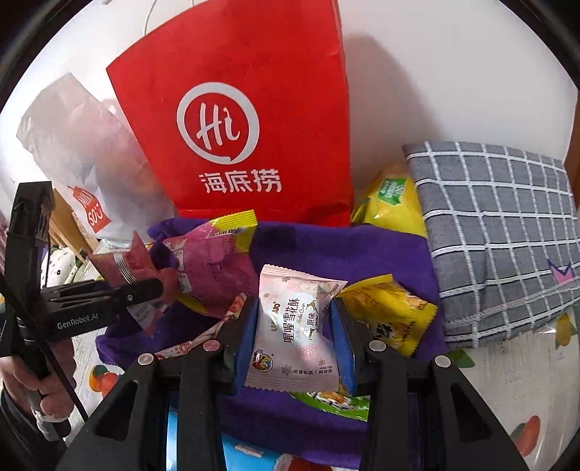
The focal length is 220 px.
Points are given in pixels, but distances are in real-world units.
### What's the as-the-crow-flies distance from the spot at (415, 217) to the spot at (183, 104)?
9.8 inches.

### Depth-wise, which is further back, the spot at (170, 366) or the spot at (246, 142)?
The spot at (246, 142).

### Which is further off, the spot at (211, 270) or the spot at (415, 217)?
The spot at (415, 217).

